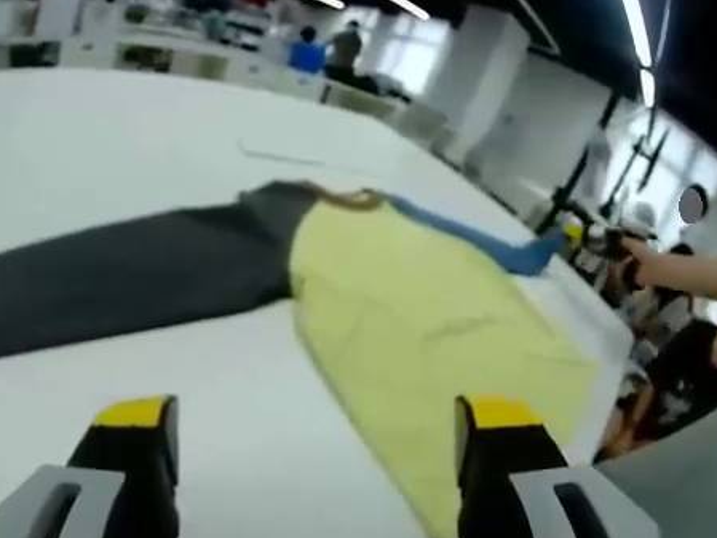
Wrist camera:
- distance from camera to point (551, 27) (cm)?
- About 306.1 cm.
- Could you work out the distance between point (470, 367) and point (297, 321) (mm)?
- About 159 mm.
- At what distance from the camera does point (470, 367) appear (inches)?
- About 11.2 in.
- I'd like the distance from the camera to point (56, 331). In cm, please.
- About 14.0 cm.
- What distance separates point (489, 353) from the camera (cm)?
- About 31.4 cm.
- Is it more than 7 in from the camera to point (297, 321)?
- Yes.
